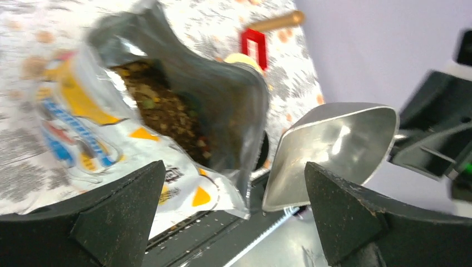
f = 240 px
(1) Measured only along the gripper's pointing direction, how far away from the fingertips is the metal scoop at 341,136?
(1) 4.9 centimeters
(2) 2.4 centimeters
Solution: 1
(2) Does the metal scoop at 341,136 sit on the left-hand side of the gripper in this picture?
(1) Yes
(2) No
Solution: 2
